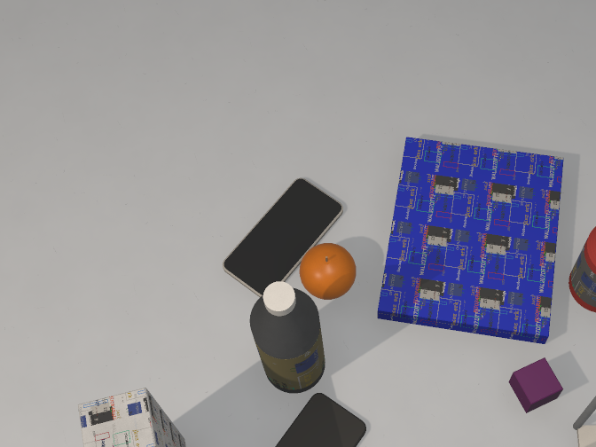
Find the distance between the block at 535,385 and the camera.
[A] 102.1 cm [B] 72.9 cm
A

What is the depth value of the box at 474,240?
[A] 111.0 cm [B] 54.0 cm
A

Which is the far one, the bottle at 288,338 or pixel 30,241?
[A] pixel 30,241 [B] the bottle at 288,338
A

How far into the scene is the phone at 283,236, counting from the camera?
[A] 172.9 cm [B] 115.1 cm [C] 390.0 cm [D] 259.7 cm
B

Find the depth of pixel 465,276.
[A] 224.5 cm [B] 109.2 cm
B

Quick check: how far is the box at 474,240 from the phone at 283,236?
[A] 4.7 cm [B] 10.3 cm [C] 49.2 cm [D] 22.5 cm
D

